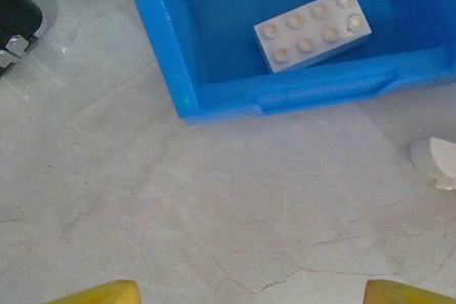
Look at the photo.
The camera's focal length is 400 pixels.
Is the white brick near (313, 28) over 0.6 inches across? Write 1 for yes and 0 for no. 1
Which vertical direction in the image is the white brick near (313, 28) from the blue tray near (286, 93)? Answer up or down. up
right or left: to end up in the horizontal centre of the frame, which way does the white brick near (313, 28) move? left
